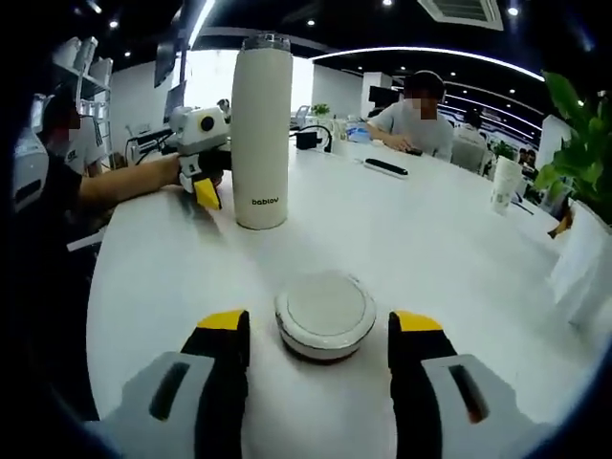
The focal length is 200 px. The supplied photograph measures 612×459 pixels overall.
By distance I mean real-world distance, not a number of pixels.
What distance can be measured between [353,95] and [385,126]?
536.1 centimetres

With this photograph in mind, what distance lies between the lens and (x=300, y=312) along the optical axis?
0.104 meters

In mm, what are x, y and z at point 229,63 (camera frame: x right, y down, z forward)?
(-1960, -3557, 3161)

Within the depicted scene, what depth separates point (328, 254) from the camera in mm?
197

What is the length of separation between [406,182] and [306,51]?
5385 millimetres

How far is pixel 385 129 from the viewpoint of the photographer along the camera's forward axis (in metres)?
1.040

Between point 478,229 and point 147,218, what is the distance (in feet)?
1.745

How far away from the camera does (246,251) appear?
0.630 feet

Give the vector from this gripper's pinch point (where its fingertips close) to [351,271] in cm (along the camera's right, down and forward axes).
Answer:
(2.1, -1.1, 5.1)

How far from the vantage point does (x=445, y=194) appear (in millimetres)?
395

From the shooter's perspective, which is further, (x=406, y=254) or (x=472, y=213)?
(x=472, y=213)

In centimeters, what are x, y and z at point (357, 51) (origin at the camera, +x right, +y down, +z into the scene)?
(90.2, -377.5, 319.5)

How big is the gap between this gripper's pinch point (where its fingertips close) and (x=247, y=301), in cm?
6.7

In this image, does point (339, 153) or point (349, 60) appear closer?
point (339, 153)

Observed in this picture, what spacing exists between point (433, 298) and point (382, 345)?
0.070m

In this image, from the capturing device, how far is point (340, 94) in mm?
4967

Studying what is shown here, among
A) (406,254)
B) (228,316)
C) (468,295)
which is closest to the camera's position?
(228,316)

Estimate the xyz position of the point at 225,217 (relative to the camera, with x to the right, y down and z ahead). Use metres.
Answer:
(-0.118, -0.006, 0.244)

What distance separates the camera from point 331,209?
281 mm

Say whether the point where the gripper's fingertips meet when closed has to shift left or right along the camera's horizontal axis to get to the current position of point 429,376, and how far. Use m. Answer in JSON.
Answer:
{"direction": "right", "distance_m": 0.027}

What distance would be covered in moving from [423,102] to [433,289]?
103.8 centimetres

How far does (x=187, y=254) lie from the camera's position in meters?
0.176

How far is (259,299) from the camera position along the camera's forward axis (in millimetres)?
146

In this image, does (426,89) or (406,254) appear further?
(426,89)

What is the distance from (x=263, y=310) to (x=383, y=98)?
404.5 cm

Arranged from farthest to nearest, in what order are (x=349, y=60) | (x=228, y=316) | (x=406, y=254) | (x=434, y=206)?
(x=349, y=60), (x=434, y=206), (x=406, y=254), (x=228, y=316)

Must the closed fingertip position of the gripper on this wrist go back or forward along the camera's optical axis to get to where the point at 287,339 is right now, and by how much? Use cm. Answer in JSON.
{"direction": "back", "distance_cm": 2.7}
